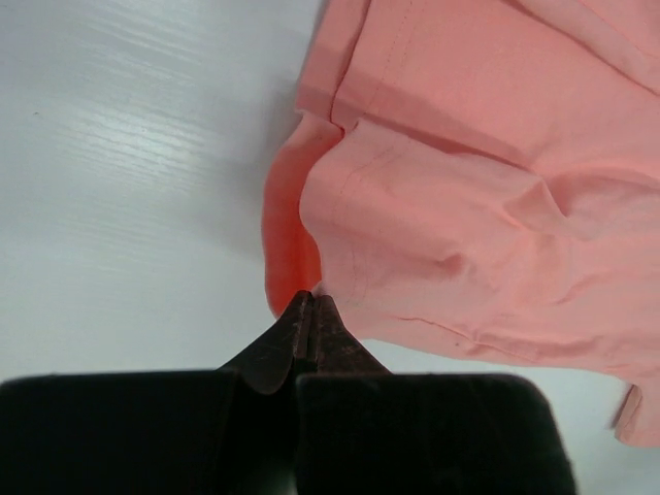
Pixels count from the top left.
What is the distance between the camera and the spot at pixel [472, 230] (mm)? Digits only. 238
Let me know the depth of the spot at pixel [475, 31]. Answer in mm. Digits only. 184
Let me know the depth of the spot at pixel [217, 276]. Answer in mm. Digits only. 233
